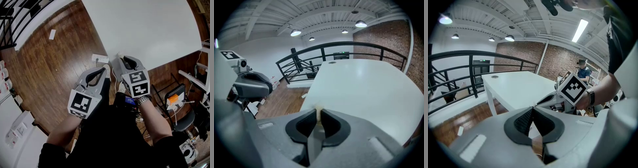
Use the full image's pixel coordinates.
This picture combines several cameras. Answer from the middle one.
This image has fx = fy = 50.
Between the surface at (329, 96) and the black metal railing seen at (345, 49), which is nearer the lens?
The surface at (329, 96)
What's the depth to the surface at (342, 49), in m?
4.58 metres
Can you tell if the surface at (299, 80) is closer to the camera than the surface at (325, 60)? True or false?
False
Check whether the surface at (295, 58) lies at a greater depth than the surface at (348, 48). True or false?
False
